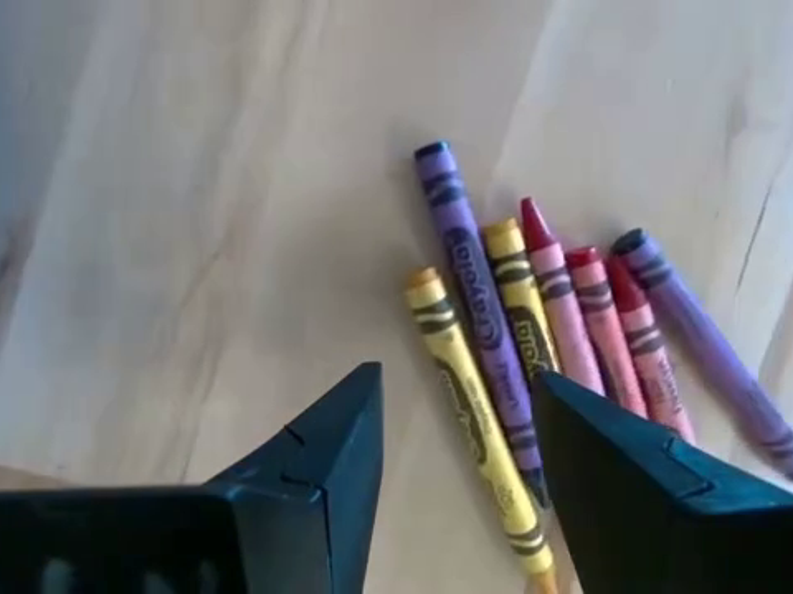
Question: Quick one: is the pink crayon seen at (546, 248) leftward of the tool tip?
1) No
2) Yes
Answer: 1)

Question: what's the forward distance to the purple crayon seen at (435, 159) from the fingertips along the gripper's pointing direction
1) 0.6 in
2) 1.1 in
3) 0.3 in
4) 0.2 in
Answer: 2)

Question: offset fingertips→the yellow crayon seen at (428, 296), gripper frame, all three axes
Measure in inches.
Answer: Left 0.3 in, up 0.5 in, forward 0.8 in

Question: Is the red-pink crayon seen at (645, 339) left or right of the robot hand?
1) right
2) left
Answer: 1)

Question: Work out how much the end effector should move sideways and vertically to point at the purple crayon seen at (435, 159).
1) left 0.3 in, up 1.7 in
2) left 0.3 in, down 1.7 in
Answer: 1)

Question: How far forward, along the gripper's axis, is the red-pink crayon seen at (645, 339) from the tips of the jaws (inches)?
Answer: 1.0 in

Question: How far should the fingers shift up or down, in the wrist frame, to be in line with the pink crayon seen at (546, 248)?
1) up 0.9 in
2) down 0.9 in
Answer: 1)

